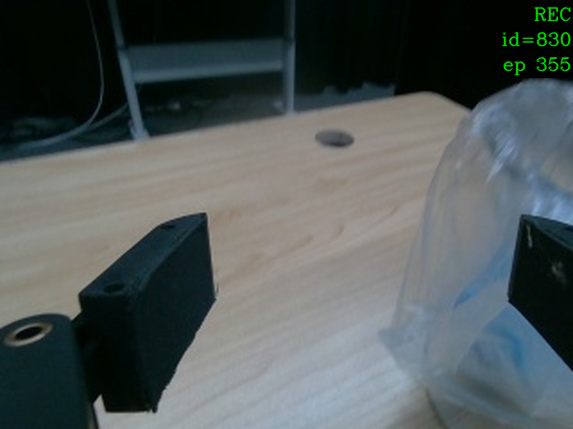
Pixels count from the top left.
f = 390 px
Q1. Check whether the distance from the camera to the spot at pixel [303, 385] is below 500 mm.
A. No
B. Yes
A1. B.

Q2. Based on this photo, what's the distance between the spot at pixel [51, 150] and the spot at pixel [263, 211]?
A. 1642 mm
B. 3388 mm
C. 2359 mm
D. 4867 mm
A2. A.

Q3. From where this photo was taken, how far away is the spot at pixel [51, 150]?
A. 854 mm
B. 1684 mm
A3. B.

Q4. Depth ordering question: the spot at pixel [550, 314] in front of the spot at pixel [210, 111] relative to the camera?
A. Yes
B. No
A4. A.

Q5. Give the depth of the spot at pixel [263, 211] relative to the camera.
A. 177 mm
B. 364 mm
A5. B.

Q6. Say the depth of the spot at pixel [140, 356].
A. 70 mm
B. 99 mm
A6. A.

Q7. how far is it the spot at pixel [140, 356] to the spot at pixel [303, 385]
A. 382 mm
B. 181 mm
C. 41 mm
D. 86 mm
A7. B.

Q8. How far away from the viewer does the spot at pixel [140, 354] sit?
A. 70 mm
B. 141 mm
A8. A.

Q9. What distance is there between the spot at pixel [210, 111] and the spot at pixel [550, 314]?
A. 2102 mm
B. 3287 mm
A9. A.

